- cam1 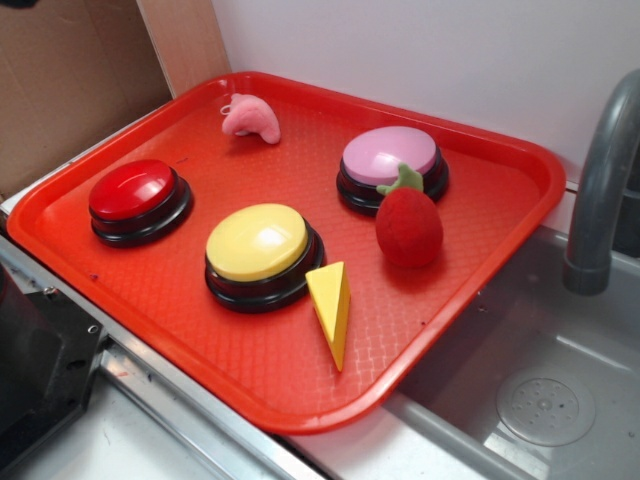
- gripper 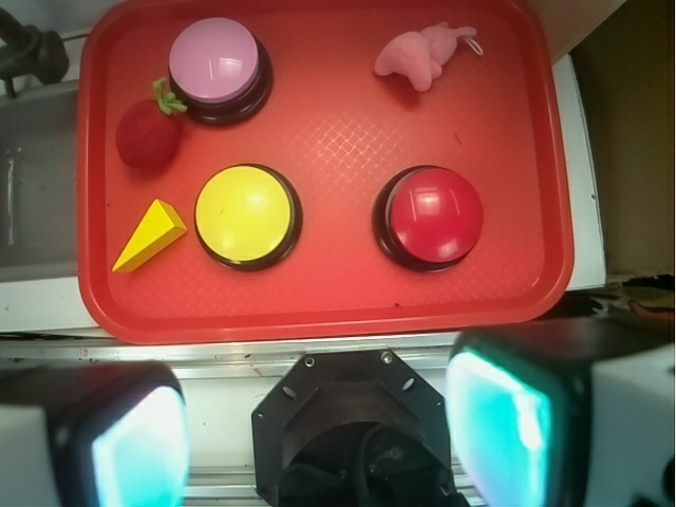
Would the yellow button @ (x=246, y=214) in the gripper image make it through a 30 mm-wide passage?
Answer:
No.
